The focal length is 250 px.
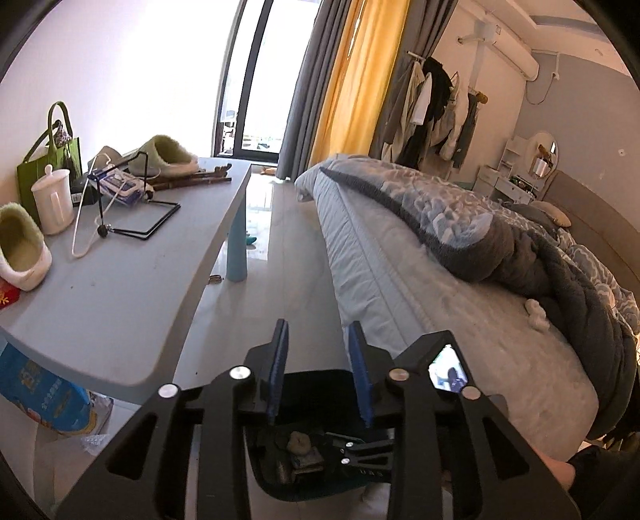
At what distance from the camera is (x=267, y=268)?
3.375 ft

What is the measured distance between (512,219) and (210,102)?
2.292 meters

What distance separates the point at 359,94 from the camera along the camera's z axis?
1509 mm

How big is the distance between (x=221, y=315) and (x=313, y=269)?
457 millimetres

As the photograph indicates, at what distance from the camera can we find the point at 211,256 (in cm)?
34.2

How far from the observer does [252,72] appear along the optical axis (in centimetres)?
157.0

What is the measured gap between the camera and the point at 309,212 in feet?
5.036

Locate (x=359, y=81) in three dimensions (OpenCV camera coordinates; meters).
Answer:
(0.307, -1.366, 1.423)

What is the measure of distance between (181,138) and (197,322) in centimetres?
118.2

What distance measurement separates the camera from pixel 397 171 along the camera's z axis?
889mm

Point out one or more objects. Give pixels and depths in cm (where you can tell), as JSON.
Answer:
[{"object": "white lidded mug", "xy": [52, 198]}, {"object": "green tote", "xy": [48, 160]}, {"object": "white hanger", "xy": [90, 208]}, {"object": "grey-blue blanket", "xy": [460, 216], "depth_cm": 48.0}]

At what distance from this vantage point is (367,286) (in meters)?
0.513

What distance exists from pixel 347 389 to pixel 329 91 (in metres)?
1.835

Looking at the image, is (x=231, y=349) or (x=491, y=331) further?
(x=231, y=349)

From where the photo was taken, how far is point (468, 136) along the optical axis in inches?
62.93

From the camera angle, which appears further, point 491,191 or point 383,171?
point 491,191

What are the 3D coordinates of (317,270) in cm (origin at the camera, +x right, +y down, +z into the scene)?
(-0.4, 1.9, 108.6)
